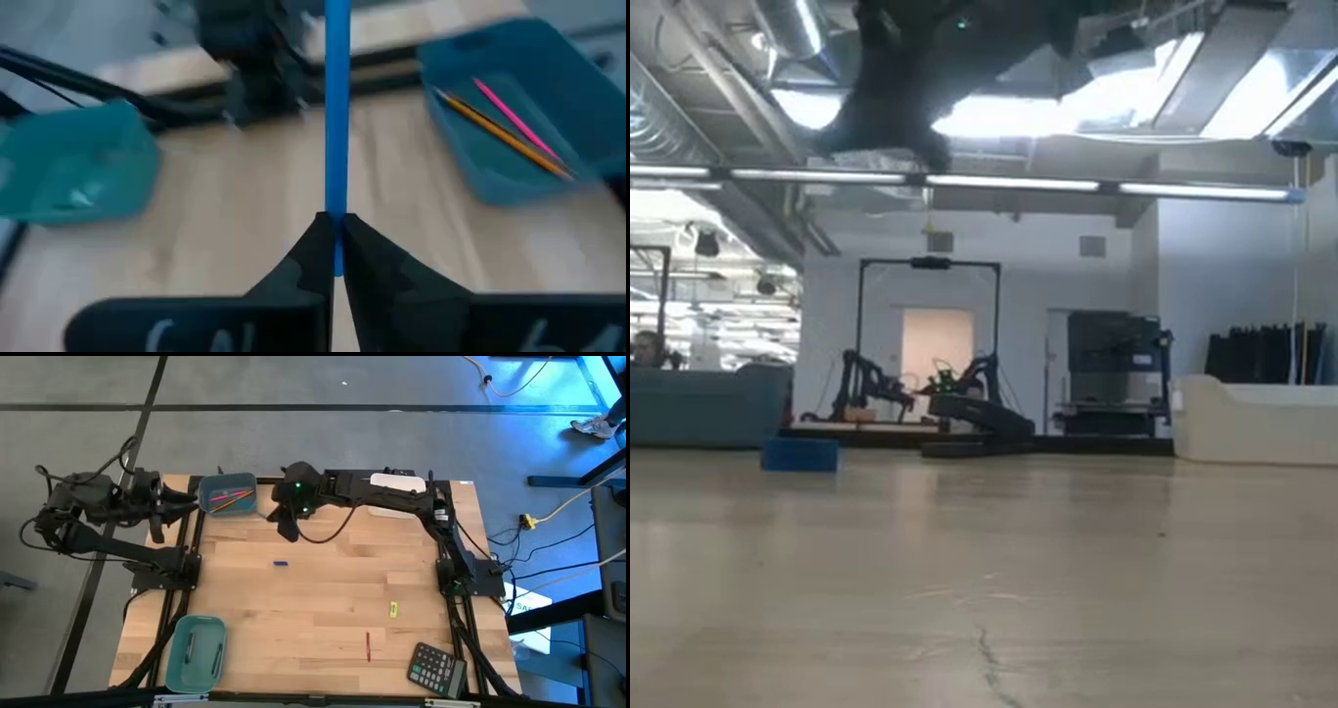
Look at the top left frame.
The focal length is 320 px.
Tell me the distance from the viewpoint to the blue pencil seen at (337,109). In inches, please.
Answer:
3.7 inches
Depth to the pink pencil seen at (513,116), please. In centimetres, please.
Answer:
37.2 centimetres
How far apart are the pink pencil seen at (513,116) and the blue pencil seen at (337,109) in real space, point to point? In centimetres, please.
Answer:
36.5 centimetres
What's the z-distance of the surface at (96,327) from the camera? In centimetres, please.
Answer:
3.6 centimetres
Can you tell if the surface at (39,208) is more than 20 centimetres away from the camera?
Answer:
yes
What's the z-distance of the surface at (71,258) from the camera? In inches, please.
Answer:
15.7 inches
